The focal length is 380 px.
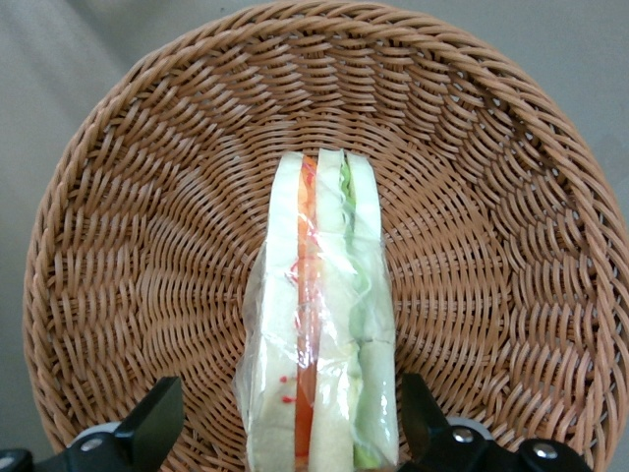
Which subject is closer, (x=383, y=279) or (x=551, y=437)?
(x=383, y=279)

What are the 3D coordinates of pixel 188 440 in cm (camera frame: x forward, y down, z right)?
(22.1, 11.6, -7.5)

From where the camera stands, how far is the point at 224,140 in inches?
8.92

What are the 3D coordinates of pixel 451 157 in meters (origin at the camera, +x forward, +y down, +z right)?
(0.204, -0.045, 0.072)

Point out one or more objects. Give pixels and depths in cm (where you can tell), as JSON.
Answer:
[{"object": "clear-wrapped triangular sandwich", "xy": [322, 324]}, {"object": "round reddish-brown wicker basket", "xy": [129, 247], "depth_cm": 23.1}, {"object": "reddish-brown woven basket", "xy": [148, 247], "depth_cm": 23.5}]

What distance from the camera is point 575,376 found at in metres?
0.16

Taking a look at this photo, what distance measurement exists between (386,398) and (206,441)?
0.516ft

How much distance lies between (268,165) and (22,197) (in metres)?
0.18

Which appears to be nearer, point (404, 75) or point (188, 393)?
point (404, 75)

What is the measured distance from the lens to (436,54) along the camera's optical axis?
0.562ft

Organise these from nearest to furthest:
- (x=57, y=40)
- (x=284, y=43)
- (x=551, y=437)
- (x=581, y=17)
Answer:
(x=551, y=437), (x=284, y=43), (x=581, y=17), (x=57, y=40)

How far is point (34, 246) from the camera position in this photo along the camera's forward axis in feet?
0.65

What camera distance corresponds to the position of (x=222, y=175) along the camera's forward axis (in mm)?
225

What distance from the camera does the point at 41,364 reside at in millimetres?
193

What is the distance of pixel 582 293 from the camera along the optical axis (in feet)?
0.54

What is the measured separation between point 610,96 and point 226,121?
0.22m

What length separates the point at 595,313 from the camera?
0.528 feet

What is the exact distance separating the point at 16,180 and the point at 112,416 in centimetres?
18.0
